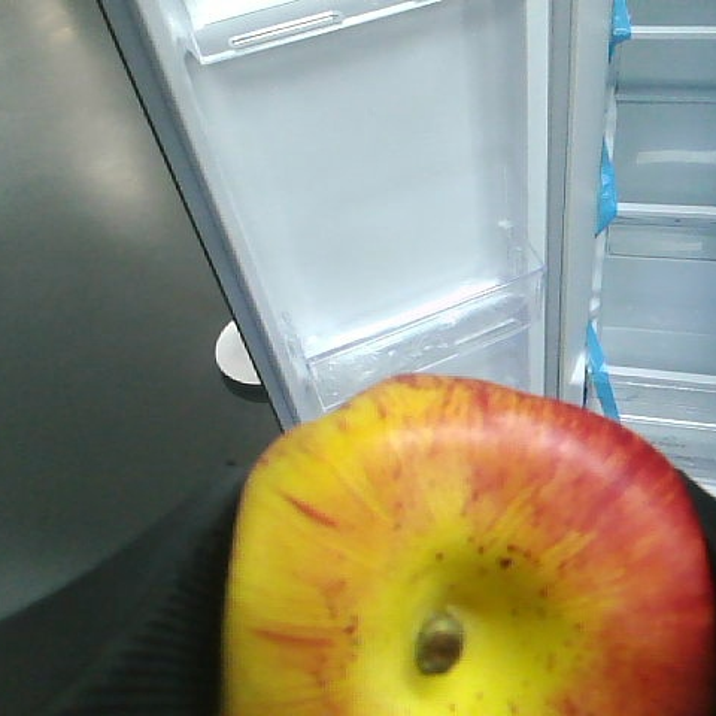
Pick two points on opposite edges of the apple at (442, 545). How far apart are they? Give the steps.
Actual size ≈ 5.7 cm
Opposite edges: (233, 545), (704, 545)
Size in pixels = 704 - 233 = 471 px
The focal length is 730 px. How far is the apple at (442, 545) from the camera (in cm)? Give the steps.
Distance = focal length × actual size / size in pixels = 730 × 5.7 / 471 = 8.8 cm
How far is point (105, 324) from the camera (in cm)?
193.3
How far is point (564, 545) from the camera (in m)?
0.088
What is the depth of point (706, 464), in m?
1.327
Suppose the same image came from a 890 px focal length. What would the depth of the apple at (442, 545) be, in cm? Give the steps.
Distance = focal length × actual size / size in pixels = 890 × 5.7 / 471 = 10.8 cm
